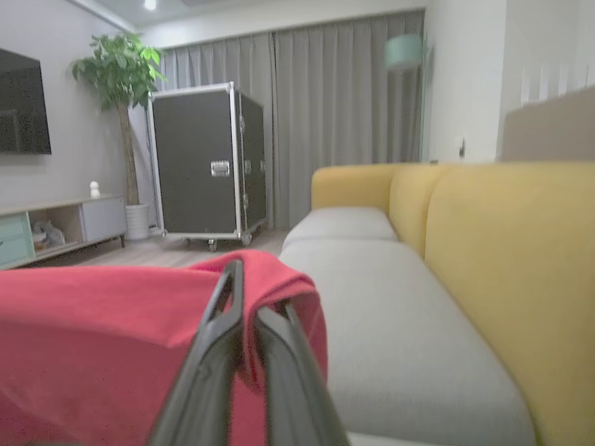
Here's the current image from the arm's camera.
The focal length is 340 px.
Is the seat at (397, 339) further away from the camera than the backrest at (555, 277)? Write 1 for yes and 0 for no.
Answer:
1
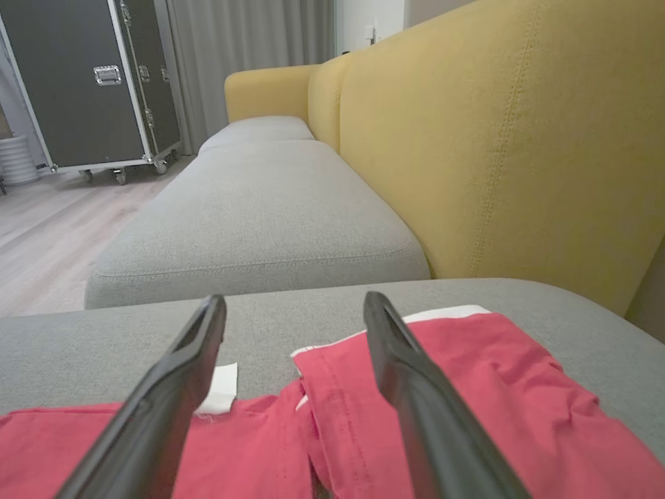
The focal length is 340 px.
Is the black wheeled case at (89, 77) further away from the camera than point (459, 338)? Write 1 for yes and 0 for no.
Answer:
1
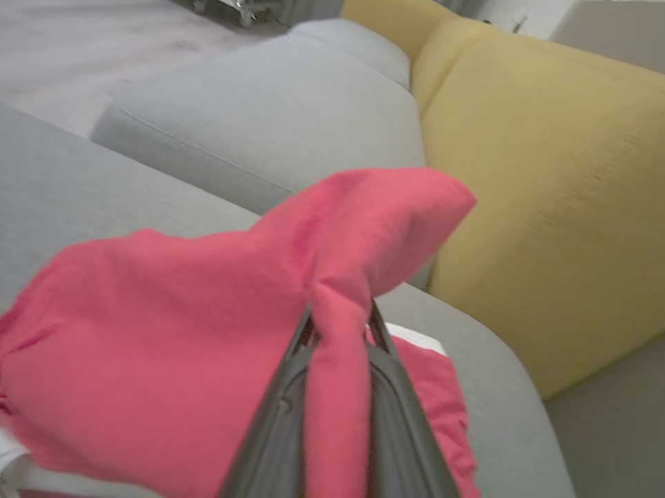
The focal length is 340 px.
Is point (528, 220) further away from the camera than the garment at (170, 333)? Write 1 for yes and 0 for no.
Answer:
1
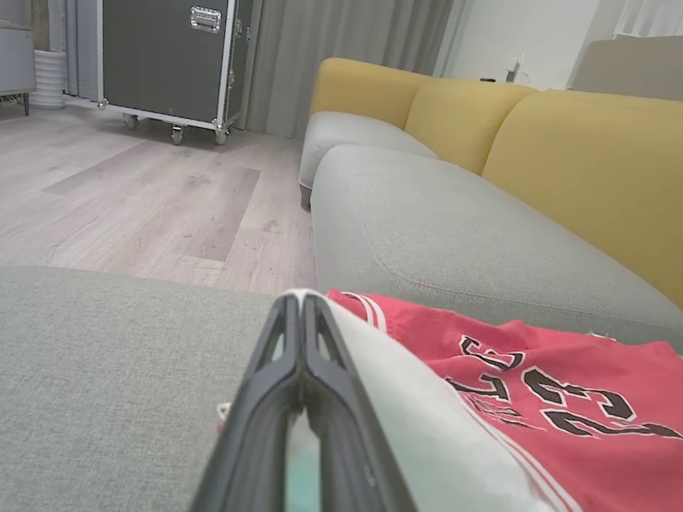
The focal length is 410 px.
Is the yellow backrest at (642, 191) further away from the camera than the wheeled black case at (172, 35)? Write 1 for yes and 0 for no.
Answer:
0
